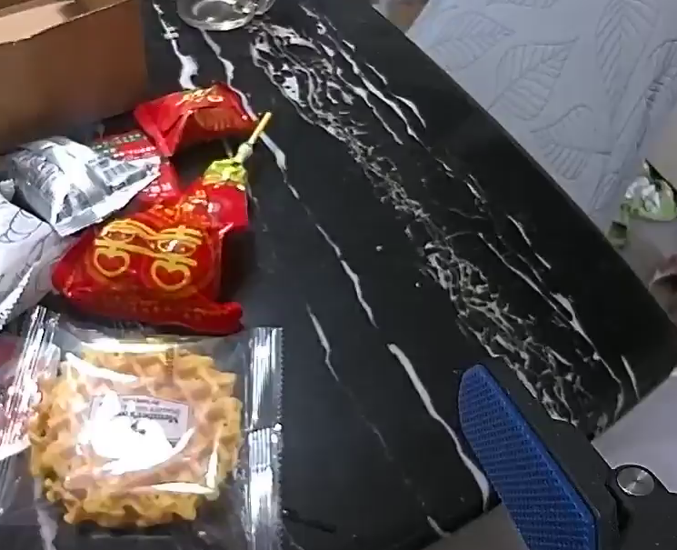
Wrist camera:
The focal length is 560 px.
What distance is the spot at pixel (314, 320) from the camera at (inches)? Approx. 11.4 in
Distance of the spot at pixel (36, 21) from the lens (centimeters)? Approx. 42.6 cm
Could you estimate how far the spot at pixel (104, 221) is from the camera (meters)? Approx. 0.264 m
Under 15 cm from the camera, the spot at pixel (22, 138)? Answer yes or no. No
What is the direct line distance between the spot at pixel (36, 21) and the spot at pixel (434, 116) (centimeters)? Approx. 37.1 cm
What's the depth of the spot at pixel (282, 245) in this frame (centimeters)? Approx. 31.6 cm
